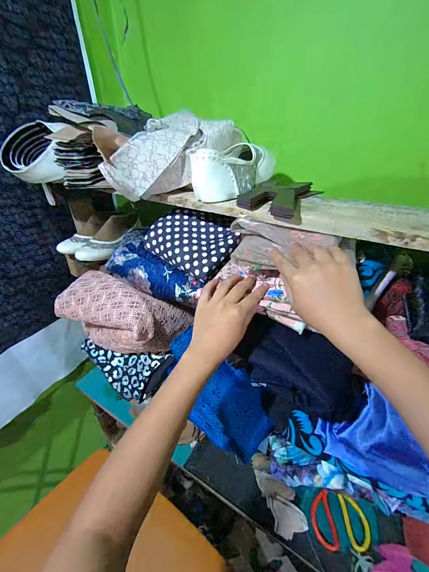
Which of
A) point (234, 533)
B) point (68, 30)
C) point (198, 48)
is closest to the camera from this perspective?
point (68, 30)

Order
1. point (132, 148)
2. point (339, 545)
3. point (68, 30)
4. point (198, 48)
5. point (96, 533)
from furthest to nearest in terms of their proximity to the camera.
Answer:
point (198, 48)
point (68, 30)
point (339, 545)
point (132, 148)
point (96, 533)

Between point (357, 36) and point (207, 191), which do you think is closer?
point (207, 191)

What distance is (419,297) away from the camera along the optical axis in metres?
0.341

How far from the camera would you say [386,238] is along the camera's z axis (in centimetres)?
32.3

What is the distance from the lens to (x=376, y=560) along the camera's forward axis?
533 millimetres

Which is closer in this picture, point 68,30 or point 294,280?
point 294,280

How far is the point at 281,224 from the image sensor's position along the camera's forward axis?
384 mm

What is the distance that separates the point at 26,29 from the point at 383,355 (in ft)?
3.114

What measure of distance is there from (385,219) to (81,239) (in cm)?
70.3

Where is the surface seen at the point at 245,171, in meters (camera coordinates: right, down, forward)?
(0.055, -0.204, 0.448)

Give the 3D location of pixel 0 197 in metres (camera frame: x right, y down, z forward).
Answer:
(-0.530, -0.218, 0.623)

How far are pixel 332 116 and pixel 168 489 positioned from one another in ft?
5.160

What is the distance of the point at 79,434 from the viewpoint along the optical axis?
1.080 metres

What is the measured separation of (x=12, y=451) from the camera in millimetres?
871

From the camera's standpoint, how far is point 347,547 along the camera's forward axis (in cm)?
55.1

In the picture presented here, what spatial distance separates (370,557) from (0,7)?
4.630 ft

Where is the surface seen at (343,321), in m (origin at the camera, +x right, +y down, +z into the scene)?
(0.134, 0.037, 0.262)

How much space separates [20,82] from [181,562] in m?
1.088

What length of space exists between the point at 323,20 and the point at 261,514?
1302mm

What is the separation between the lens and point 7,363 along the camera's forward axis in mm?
749

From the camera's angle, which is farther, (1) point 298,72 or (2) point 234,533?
(2) point 234,533

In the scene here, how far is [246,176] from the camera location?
451mm
